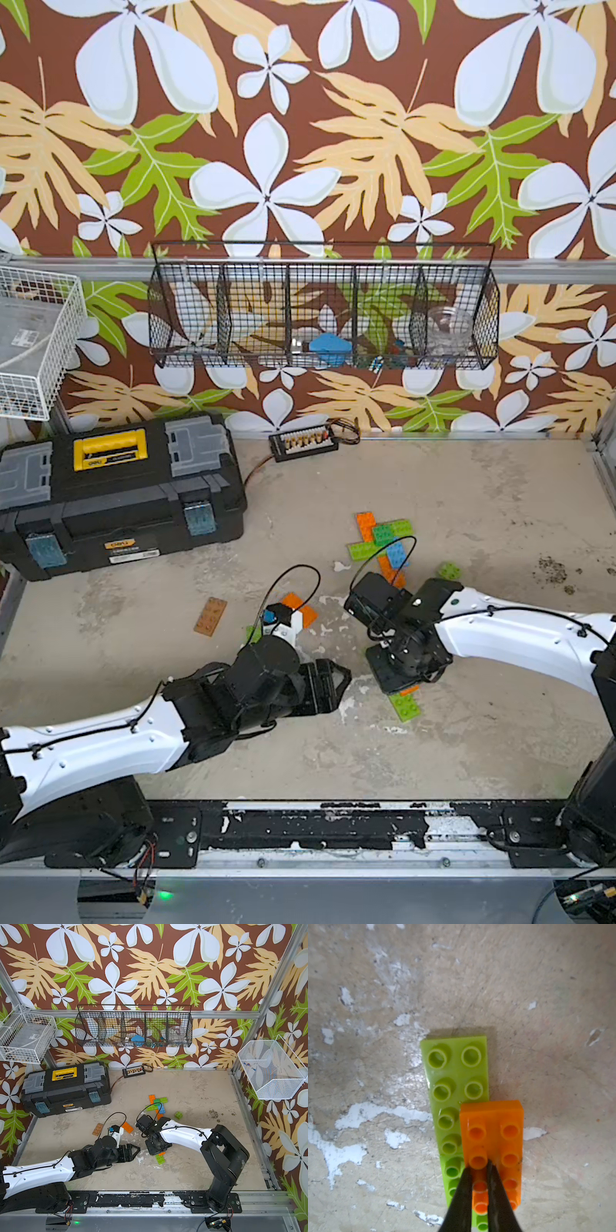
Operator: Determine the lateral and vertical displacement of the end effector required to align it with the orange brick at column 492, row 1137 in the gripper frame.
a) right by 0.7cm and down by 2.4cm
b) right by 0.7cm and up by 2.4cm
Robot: b)
